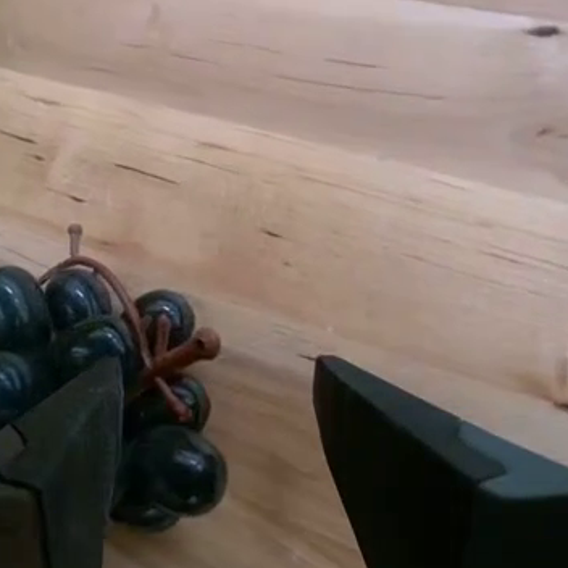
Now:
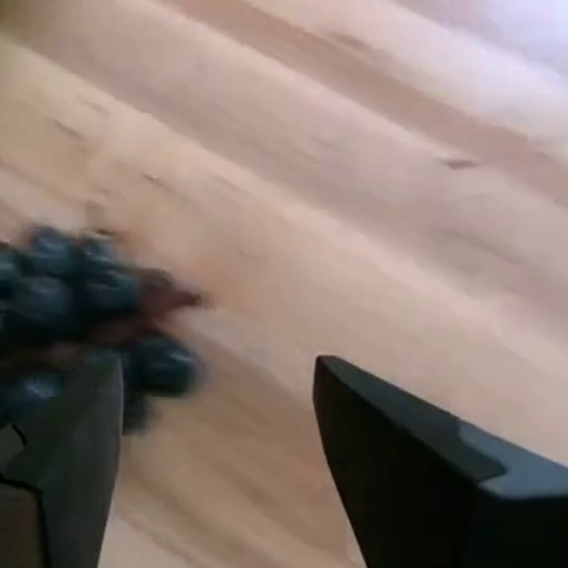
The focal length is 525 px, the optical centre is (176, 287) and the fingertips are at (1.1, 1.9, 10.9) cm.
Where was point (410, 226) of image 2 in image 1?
[492, 136]
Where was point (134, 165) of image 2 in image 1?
[103, 158]
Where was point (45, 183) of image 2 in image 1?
[5, 208]
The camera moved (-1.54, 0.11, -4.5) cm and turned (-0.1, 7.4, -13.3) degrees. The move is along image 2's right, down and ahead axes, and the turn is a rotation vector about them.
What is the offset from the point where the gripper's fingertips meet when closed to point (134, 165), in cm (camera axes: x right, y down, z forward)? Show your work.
Same point in image 1: (103, 158)
Lens distortion: small
With the camera's turn undone = (103, 158) rotated by (0.1, -7.4, 13.3) degrees = (66, 132)
Disparity in x = 66 - 134 = -68 px
Pixels from centre = 66 - 176 = -110 px
Depth = (focal length * move right - pixels from centre * move ahead) / disparity = (525 * (-1.54) - (-110) * (-4.5)) / (-68) = (-808.5 - 495) / (-68) = -1303.5 / (-68) = 19.2 cm
Right of the camera = (x - centre x) * depth / focal length = (134 - 176) * 19.2 / 525 = -1.5 cm
Down from the camera = (y - centre y) * depth / focal length = (165 - 287) * 19.2 / 525 = -4.5 cm
From the fingertips = (right, down, depth) - fingertips = (-1.5, -4.5, 19.2) - (1.1, 1.9, 10.9) = (-2.6, -6.4, 8.3) cm
Between the fingers? no
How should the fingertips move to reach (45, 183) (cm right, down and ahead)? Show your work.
Same point in image 1: (5, 208)
Lens distortion: small
With the camera's turn undone = (5, 208) rotated by (0.1, -7.4, 13.3) degrees = (-49, 156)
Disparity in x = -49 - 45 = -94 px
Pixels from centre = -49 - 176 = -225 px
Depth = (focal length * move right - pixels from centre * move ahead) / disparity = (525 * (-1.54) - (-225) * (-4.5)) / (-94) = (-808.5 - 1012.5) / (-94) = -1821 / (-94) = 19.4 cm
Right of the camera = (x - centre x) * depth / focal length = (45 - 176) * 19.4 / 525 = -4.8 cm
Down from the camera = (y - centre y) * depth / focal length = (183 - 287) * 19.4 / 525 = -3.8 cm
From the fingertips = (right, down, depth) - fingertips = (-4.8, -3.8, 19.4) - (1.1, 1.9, 10.9) = (-5.9, -5.7, 8.5) cm
Between the fingers? no
